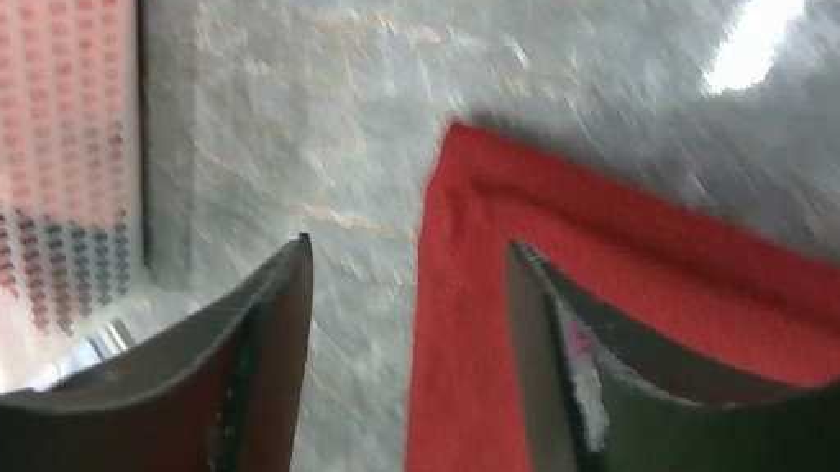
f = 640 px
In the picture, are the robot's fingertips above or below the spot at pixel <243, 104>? below
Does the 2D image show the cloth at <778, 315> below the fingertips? yes
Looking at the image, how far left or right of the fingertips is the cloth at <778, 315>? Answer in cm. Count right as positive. 8
